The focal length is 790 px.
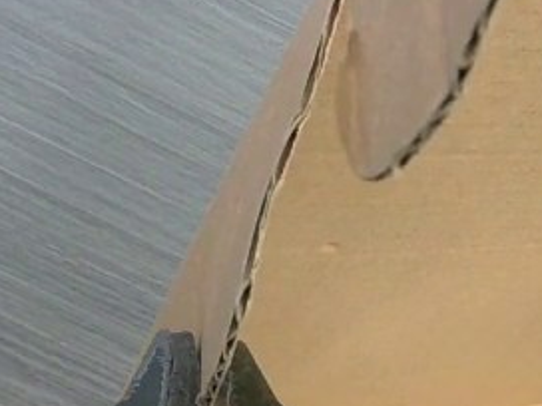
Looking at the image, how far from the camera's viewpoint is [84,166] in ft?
1.147

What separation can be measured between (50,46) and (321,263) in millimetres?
240

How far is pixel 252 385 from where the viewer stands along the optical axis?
0.115 metres

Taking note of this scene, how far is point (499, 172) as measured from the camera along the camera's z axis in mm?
178

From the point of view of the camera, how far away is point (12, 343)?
11.50 inches

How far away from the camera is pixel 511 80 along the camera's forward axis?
0.153 m

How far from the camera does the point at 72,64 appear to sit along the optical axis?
378mm

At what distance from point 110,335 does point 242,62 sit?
179 millimetres

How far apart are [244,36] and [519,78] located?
299 mm

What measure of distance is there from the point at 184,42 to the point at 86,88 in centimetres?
6.7

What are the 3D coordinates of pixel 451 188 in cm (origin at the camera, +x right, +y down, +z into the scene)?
(4.0, -0.3, 17.8)

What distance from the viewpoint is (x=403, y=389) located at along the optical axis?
291 mm

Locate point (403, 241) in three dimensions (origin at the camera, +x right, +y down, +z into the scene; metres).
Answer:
(0.032, 0.010, 0.192)

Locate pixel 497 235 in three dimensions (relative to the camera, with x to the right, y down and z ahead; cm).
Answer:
(5.8, 0.9, 20.4)

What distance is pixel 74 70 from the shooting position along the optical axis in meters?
0.377

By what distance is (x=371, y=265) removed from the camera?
199 mm
